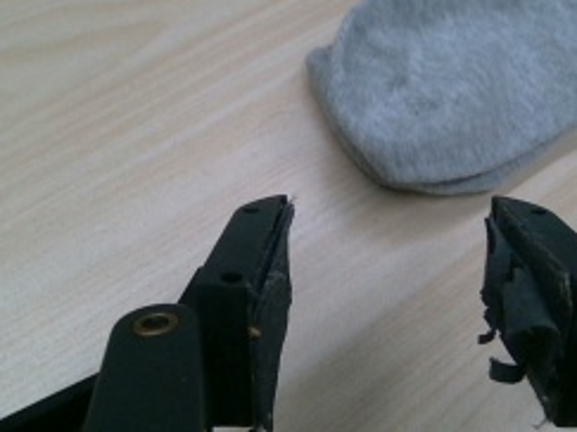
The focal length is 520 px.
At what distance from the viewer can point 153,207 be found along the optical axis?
0.15 m

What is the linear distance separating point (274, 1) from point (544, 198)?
0.12 m

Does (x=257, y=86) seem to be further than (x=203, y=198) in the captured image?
Yes

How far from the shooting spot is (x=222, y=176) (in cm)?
15.6

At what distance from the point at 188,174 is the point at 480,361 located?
9.8cm

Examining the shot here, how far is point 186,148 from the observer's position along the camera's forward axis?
0.16 meters

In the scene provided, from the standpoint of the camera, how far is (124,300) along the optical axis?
5.41 inches

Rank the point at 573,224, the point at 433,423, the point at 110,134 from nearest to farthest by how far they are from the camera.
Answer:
the point at 433,423
the point at 573,224
the point at 110,134

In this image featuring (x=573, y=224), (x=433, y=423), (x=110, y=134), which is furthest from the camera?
(x=110, y=134)

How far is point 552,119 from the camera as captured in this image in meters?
0.15

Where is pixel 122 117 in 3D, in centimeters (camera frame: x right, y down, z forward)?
(-5.2, -3.1, 16.8)

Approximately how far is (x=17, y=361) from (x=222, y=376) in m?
0.08

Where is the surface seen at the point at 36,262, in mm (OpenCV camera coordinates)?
(-66, 12, 144)

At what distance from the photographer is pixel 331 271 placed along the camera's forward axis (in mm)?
140

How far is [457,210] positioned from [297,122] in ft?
0.19

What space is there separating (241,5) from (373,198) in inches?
3.78

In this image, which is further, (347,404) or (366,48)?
(366,48)

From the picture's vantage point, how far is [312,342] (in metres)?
0.13

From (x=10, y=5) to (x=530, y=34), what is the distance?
184mm

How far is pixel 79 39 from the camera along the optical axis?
18.7cm

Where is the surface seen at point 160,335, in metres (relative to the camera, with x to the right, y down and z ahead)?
(-0.016, 0.016, 0.069)

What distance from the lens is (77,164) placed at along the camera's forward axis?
159mm

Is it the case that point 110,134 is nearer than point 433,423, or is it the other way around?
point 433,423
